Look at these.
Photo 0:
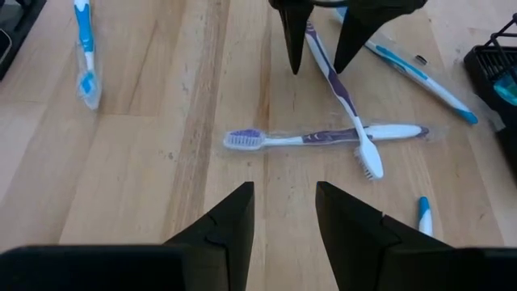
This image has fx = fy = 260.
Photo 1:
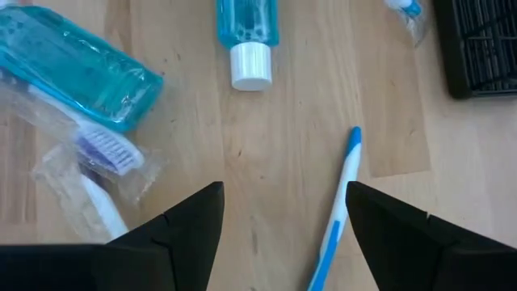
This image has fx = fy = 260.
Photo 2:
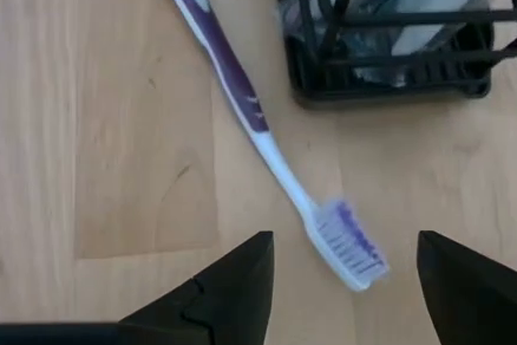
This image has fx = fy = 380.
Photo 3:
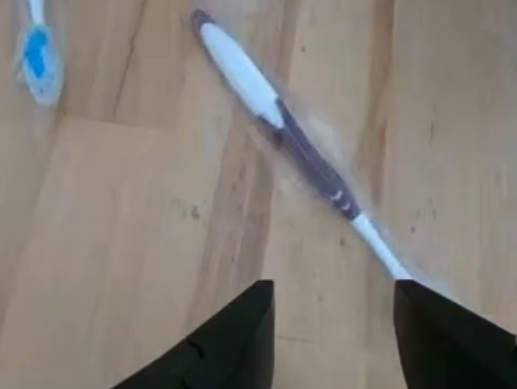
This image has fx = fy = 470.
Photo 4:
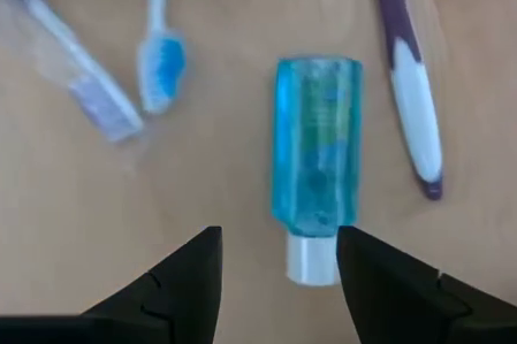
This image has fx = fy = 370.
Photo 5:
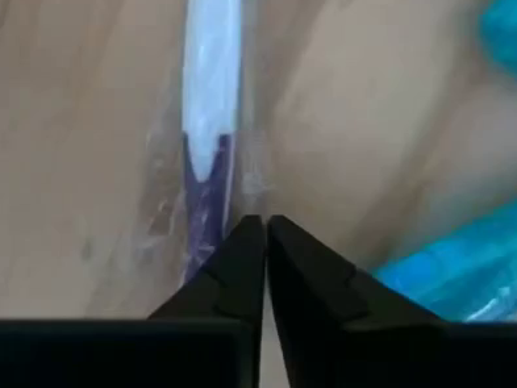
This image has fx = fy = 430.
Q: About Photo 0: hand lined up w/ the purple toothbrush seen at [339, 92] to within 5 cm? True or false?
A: False
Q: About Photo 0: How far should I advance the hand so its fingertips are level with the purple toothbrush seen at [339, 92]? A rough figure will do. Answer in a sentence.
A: The forward offset of the purple toothbrush seen at [339, 92] from the gripper's fingertips along the gripper's pointing direction is 16 cm.
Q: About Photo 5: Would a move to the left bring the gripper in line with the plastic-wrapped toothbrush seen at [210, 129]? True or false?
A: True
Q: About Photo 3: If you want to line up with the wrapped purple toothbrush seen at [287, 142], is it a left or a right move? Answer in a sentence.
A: To center on the wrapped purple toothbrush seen at [287, 142], the arm must translate left.
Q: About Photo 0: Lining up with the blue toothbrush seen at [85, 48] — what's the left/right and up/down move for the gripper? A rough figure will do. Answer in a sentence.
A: The end effector points straight at the blue toothbrush seen at [85, 48] after shifting 17 cm to the left and 6 cm up.
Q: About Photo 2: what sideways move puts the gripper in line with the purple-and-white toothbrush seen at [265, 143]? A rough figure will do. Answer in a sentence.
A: The lateral shift required before the jaws line up with the purple-and-white toothbrush seen at [265, 143] is 3 cm to the left.
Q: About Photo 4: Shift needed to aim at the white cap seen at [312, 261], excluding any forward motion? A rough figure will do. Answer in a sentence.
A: To point right at the white cap seen at [312, 261], I need to shift 2 cm to the right and 3 cm down.
